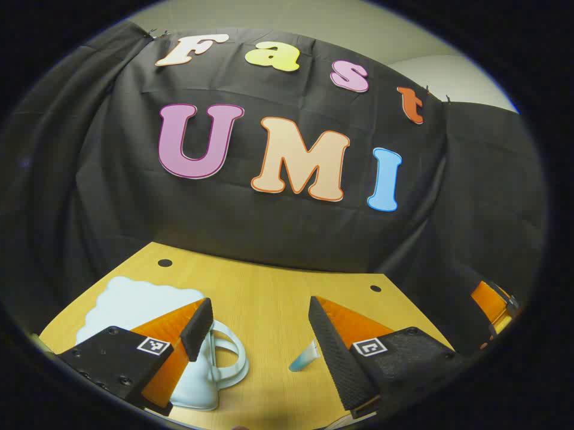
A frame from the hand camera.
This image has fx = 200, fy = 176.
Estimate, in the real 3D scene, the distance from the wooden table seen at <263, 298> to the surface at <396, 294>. A string stretched from the wooden table seen at <263, 298> to the surface at <396, 294> would measure 56.8 centimeters.
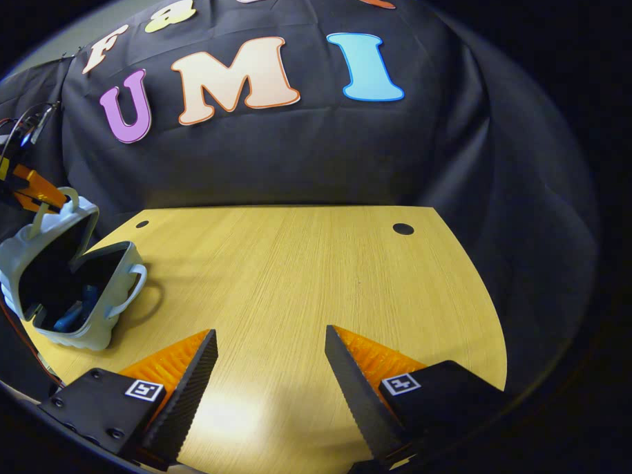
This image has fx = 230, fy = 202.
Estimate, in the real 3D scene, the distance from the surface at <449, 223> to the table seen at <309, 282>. A string stretched from the surface at <449, 223> to the table seen at <309, 282> would measure 58.6 centimeters.
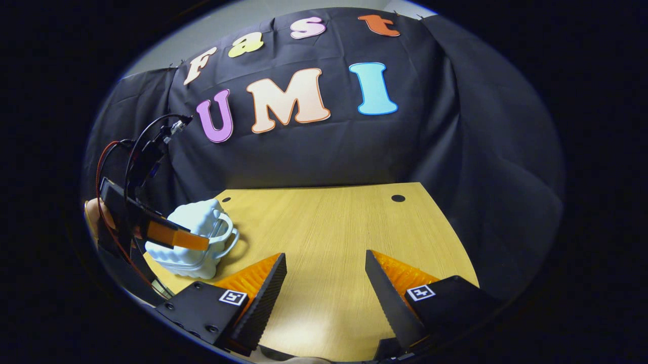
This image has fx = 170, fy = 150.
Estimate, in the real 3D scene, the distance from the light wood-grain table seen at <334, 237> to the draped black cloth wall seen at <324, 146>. A string stretched from the light wood-grain table seen at <334, 237> to the draped black cloth wall seen at <324, 146> would measure 43.1 centimeters.
